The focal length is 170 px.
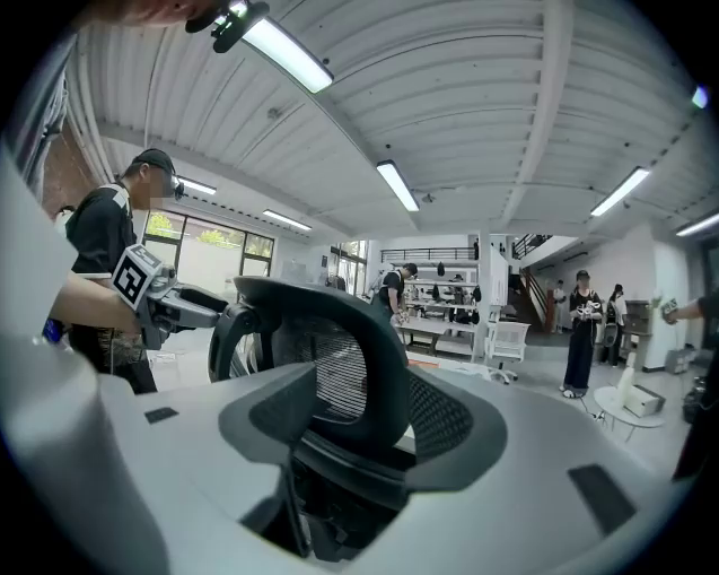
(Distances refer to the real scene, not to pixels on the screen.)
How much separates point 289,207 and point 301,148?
1.542 m

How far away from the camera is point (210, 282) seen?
11.648ft

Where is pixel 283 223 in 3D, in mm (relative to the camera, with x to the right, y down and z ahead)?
(-2196, -1861, 4515)

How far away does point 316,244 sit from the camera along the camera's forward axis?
17.497 ft

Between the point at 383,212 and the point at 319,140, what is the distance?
2.223 meters

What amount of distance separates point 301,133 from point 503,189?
9.841 ft

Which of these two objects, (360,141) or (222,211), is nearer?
(360,141)

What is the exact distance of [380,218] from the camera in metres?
3.942

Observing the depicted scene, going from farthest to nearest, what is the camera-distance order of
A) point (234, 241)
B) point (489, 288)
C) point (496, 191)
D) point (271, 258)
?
point (271, 258), point (234, 241), point (489, 288), point (496, 191)

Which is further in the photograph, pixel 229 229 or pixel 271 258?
pixel 271 258

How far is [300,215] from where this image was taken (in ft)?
11.815

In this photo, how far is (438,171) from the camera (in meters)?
1.985

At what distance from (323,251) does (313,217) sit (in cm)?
226.9

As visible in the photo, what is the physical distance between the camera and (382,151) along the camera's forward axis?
1785mm

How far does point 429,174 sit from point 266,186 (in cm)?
277.8

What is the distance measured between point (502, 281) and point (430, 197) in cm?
425.1

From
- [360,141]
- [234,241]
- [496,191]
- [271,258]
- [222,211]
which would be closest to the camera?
[360,141]

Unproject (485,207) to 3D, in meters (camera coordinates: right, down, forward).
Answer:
(2.415, -1.522, 2.616)

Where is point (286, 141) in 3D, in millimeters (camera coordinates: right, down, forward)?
(-920, -1813, 1627)

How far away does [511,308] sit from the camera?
4.031m

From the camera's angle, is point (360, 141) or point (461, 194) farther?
point (461, 194)

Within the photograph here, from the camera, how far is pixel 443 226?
3592 mm

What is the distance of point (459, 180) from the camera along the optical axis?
2.065 metres
